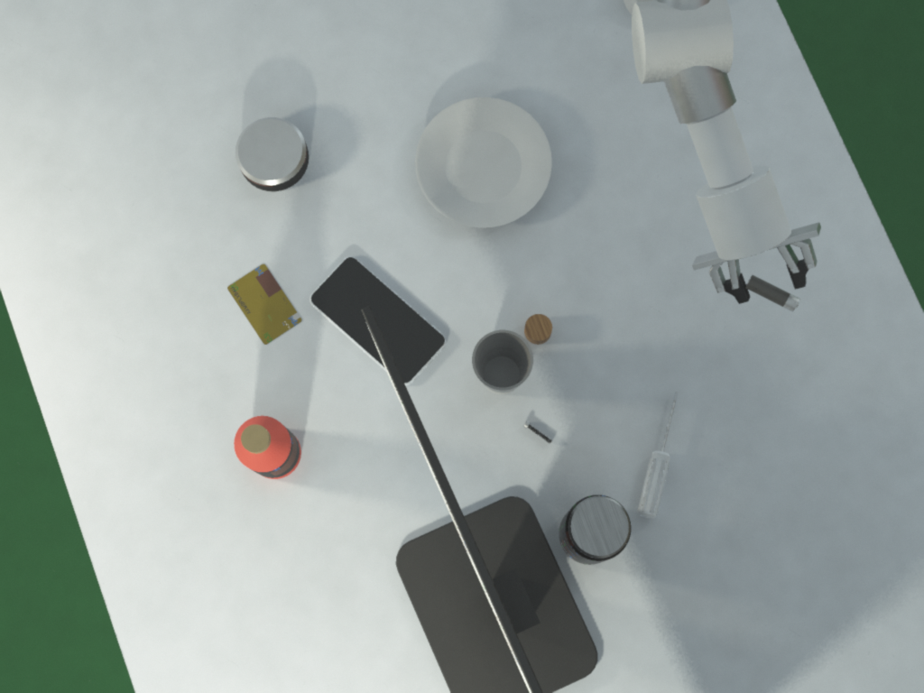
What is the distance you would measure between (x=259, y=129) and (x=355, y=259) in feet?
0.635

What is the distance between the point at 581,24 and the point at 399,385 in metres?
0.720

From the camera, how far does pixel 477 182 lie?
161.5 cm

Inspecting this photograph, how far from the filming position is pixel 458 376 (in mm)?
1575

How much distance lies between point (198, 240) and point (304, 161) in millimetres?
161

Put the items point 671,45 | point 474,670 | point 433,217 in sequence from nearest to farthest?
point 671,45 → point 474,670 → point 433,217

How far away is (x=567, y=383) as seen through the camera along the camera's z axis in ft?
5.153

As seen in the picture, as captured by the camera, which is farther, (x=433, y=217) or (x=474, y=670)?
(x=433, y=217)

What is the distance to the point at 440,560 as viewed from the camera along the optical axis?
152.4cm

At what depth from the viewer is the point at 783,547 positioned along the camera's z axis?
5.022 feet

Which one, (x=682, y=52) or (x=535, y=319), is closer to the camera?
(x=682, y=52)

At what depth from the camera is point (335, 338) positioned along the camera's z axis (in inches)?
62.43

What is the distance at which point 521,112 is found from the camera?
1615mm

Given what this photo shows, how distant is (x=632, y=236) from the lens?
1.603 meters

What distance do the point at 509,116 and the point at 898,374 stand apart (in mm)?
552

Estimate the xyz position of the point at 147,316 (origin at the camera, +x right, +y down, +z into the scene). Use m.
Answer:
(-0.375, -0.036, 1.595)

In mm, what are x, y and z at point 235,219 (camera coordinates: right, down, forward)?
(-274, -153, 1616)

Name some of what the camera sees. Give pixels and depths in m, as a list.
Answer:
- cup [502,361]: 1.573 m
- bottle [267,448]: 1.431 m
